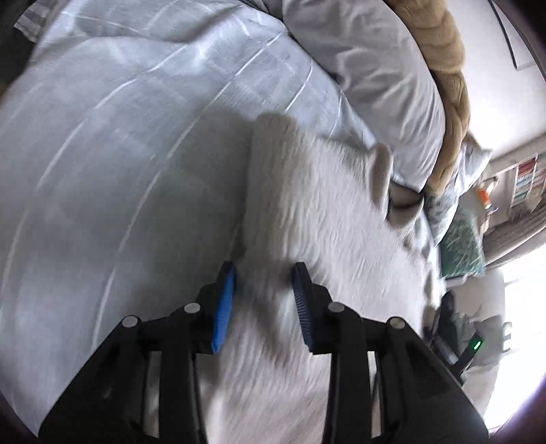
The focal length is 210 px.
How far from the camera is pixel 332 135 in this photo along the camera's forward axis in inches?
8.92

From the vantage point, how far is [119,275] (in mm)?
80

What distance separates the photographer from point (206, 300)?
84mm

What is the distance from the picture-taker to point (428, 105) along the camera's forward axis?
0.263 metres

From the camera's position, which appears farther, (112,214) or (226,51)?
(226,51)

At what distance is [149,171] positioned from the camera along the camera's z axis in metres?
0.100

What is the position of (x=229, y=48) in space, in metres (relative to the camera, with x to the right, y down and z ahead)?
(-0.034, -0.170, 0.156)

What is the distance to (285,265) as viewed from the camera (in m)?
0.115

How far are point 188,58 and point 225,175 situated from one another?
118 mm

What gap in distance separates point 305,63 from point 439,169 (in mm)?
402

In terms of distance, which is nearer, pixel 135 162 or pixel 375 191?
pixel 135 162

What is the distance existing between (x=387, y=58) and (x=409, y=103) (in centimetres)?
9.1

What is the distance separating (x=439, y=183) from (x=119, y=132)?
0.583 meters

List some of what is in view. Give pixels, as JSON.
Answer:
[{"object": "fleece", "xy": [324, 222]}]

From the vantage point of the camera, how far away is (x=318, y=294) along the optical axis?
0.090m

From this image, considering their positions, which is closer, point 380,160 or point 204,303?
point 204,303

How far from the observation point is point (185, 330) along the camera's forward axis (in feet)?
0.213

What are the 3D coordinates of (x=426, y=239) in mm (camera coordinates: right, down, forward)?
(442, 54, 449)
